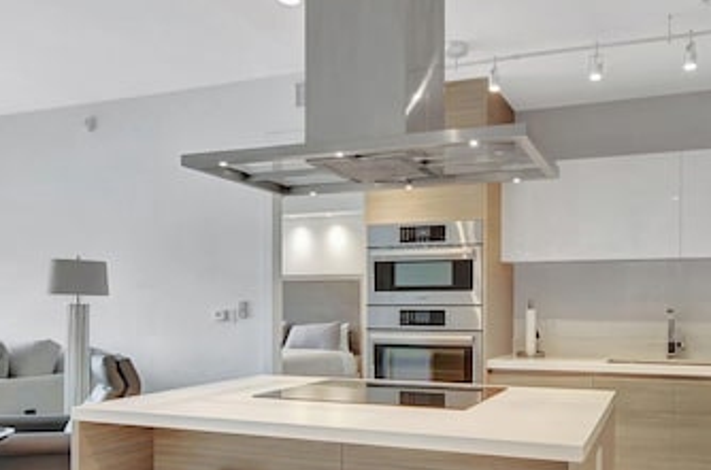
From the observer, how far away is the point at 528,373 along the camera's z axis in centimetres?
336

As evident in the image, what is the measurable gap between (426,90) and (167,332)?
3422 millimetres

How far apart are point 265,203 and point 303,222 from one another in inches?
86.0

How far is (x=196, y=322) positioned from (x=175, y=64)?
181cm

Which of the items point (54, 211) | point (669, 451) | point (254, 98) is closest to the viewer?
point (669, 451)

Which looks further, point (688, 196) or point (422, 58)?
point (688, 196)

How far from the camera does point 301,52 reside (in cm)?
382

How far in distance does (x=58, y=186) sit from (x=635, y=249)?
4559 millimetres

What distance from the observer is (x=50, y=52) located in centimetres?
427

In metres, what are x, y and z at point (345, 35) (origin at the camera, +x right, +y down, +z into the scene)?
(-0.01, -0.68, 2.24)

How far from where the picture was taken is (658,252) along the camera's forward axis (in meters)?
3.36

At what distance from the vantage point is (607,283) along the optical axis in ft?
12.4

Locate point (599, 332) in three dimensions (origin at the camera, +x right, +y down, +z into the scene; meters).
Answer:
(1.57, 0.63, 3.76)

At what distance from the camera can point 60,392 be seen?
5109 millimetres

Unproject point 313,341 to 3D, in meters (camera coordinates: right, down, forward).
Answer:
(-0.38, 1.07, 6.28)

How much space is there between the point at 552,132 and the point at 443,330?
5.05ft

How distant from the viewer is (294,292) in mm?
6916

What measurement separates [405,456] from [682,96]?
3.05m

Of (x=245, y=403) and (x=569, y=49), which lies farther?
(x=569, y=49)

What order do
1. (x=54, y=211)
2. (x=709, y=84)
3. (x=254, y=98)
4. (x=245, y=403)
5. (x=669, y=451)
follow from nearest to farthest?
(x=245, y=403)
(x=669, y=451)
(x=709, y=84)
(x=254, y=98)
(x=54, y=211)

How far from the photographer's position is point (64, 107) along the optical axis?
5.56 m

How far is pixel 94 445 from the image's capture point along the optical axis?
2097 mm

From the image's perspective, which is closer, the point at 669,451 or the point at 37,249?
the point at 669,451
